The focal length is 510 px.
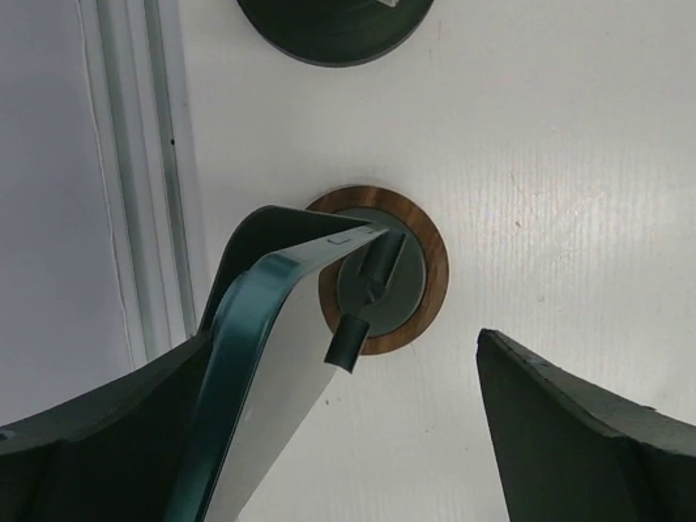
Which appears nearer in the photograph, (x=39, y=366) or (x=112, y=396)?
(x=112, y=396)

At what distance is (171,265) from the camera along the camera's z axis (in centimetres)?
31.5

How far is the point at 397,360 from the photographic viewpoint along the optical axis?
30.5cm

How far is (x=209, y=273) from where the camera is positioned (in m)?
0.30

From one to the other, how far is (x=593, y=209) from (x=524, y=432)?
21.6 cm

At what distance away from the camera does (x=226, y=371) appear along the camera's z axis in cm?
10.3

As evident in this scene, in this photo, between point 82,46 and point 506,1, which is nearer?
point 506,1

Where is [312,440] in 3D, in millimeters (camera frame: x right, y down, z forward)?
(-22, 112, 315)

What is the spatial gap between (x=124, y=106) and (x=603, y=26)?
0.896 feet

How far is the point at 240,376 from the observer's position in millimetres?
103

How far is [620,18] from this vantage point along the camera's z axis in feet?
0.89

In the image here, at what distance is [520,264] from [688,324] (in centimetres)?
10.8

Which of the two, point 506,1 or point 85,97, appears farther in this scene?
point 85,97

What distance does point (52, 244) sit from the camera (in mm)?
277

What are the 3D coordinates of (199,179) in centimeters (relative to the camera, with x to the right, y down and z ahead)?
(-8.4, -4.6, 29.4)

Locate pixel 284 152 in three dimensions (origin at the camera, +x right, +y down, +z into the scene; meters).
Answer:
(-0.035, -0.060, 0.288)

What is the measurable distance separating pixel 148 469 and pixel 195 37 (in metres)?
0.25

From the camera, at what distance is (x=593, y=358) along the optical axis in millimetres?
301

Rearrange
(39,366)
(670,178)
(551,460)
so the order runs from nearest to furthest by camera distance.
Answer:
(551,460) < (39,366) < (670,178)

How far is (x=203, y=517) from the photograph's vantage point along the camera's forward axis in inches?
4.20

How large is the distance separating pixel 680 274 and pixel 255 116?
0.850ft

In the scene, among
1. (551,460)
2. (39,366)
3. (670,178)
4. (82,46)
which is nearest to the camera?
(551,460)

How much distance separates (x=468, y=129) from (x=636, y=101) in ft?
0.30
